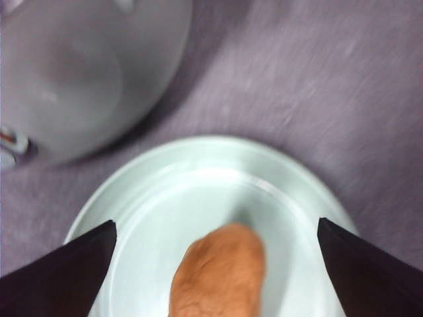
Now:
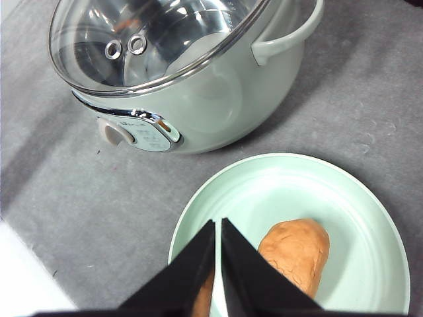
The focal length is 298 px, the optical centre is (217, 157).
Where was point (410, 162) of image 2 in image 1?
[340, 125]
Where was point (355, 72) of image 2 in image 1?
[259, 25]
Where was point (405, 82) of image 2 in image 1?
[318, 30]
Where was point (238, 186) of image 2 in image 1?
[138, 195]
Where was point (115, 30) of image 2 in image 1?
out of view
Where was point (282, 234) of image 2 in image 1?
[201, 260]
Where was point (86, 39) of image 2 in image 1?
out of view
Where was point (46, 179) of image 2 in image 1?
out of view
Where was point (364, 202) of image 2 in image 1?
[298, 185]
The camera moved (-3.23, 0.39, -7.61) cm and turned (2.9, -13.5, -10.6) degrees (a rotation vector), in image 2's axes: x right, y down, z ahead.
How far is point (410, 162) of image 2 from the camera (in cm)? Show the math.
Same point in image 1: (340, 125)
Lens distortion: small
With the camera's turn undone = (340, 125) rotated by (-2.9, 13.5, 10.6) degrees = (435, 170)
Disparity in x = 435 - 410 = 25 px
Pixels from centre = 435 - 217 = 218 px
Depth = (focal length * move right - pixels from centre * move ahead) / disparity = (298 * (-3.23) - 218 * (-7.61)) / 25 = (-962.54 - (-1658.98)) / 25 = 696.44 / 25 = 27.9 cm
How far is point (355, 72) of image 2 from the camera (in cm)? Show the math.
Same point in image 1: (259, 25)
Lens distortion: small
With the camera's turn undone = (259, 25) rotated by (-2.9, 13.5, 10.6) degrees = (357, 51)
Disparity in y = 51 - 72 = -21 px
Pixels from centre = 51 - 157 = -106 px
Depth = (focal length * move down - pixels from centre * move ahead) / disparity = (298 * 0.39 - (-106) * (-7.61)) / (-21) = (116.22 - 806.66) / (-21) = -690.44 / (-21) = 32.9 cm
